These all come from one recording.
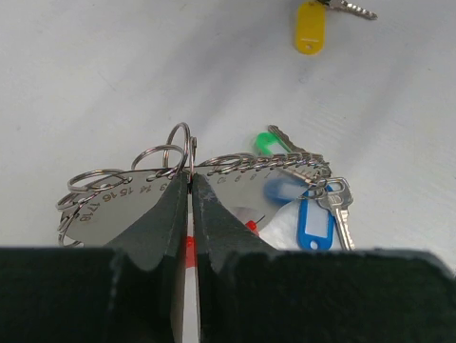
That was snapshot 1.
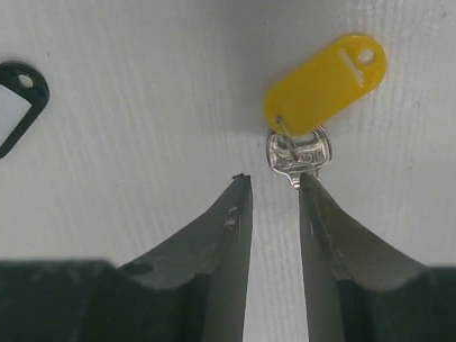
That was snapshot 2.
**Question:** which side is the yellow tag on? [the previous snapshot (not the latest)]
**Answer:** right

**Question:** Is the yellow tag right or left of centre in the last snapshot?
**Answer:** right

